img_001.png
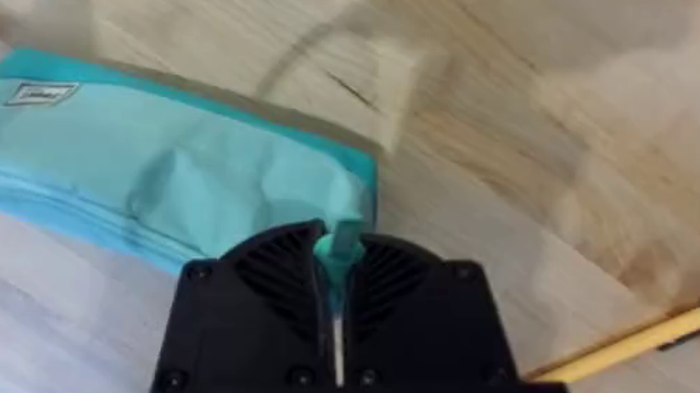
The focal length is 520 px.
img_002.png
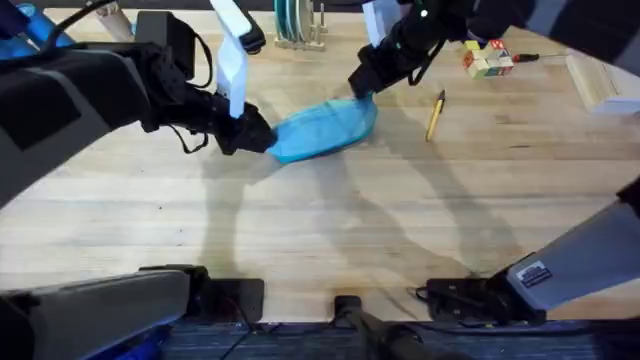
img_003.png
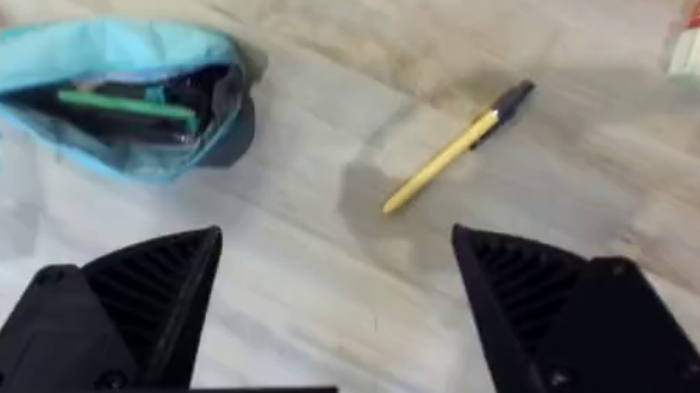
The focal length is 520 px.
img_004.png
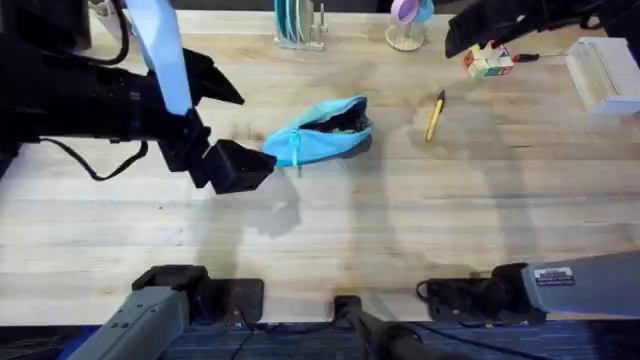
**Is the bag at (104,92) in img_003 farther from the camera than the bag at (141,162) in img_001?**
Yes.

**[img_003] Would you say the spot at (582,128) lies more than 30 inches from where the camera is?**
No.

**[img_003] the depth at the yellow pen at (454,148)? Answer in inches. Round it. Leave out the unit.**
16

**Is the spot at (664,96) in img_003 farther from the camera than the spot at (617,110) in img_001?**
Yes.

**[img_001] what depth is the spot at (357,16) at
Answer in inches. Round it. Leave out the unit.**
10

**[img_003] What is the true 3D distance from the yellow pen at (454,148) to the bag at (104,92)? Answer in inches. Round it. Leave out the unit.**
11

